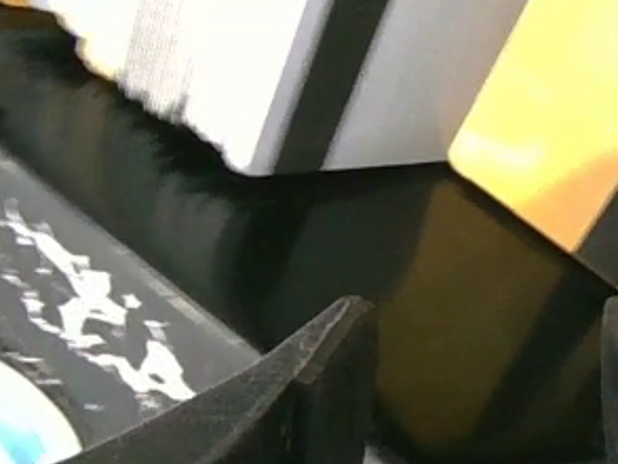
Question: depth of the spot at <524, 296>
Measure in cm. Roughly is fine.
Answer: 17 centimetres

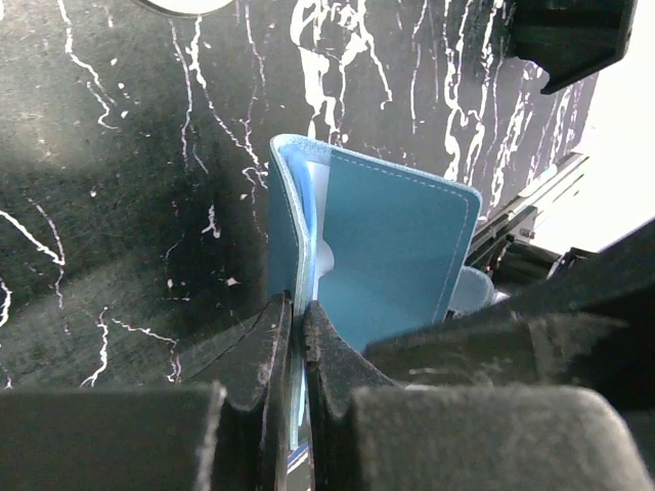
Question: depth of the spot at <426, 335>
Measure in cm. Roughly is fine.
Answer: 14 centimetres

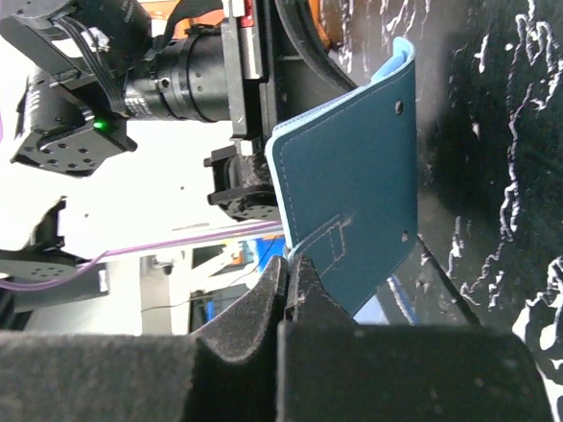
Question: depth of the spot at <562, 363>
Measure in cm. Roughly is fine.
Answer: 16 centimetres

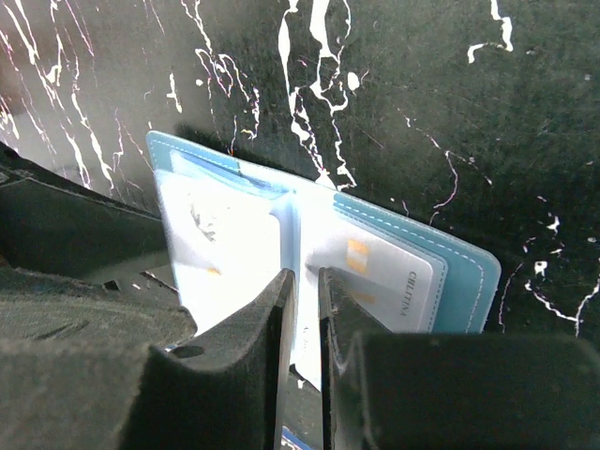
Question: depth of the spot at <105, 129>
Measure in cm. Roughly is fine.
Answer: 23 centimetres

